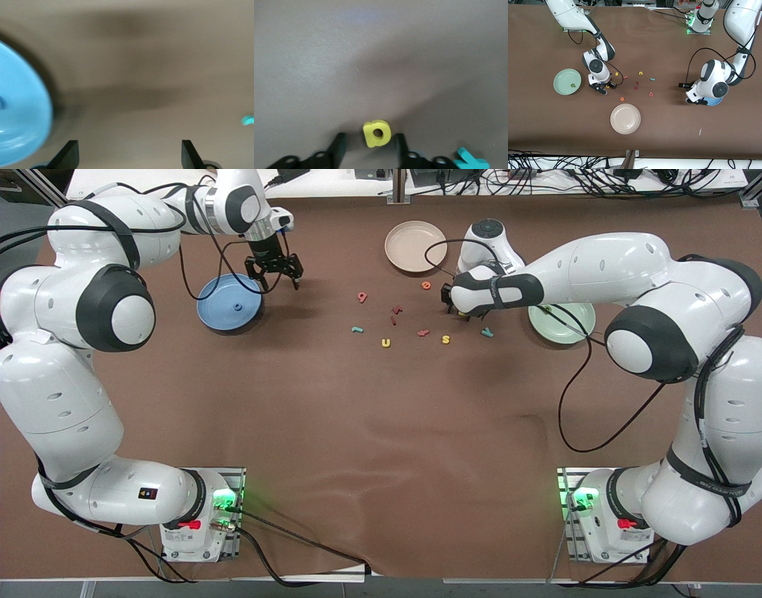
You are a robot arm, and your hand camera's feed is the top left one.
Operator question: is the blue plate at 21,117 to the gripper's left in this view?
yes
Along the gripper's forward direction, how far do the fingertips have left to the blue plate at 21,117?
approx. 6.2 centimeters
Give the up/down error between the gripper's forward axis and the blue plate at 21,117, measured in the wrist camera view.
0.5 centimeters up
